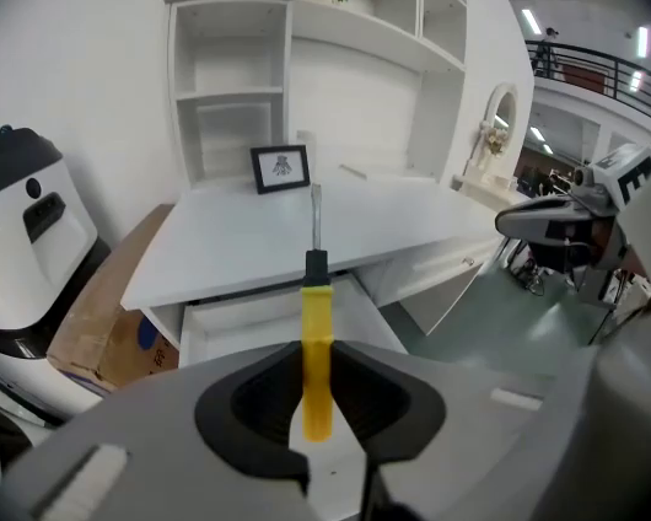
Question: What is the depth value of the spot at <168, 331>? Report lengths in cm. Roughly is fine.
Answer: 23 centimetres

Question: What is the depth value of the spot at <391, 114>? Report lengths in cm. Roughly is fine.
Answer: 69 centimetres

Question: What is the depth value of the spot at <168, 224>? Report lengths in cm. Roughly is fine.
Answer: 29 centimetres

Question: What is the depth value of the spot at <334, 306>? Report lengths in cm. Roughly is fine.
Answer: 43 centimetres

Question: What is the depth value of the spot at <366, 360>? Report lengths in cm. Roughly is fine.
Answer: 8 centimetres

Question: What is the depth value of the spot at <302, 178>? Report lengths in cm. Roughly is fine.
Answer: 47 centimetres

